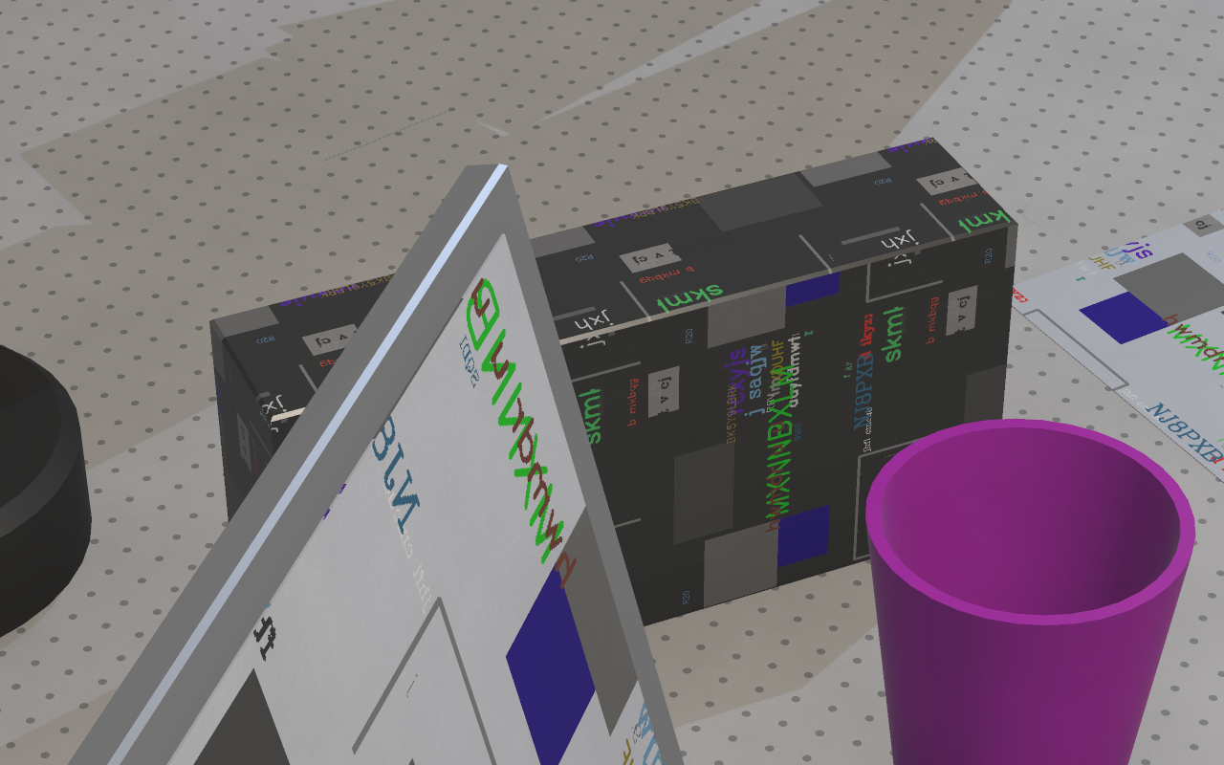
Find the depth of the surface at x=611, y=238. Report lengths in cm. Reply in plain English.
Depth: 73.9 cm.
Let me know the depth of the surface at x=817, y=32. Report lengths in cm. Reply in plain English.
98.0 cm from the camera.
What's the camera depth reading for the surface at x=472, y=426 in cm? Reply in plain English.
The depth is 55.1 cm.
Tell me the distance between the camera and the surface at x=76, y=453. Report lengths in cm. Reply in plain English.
The depth is 76.9 cm.
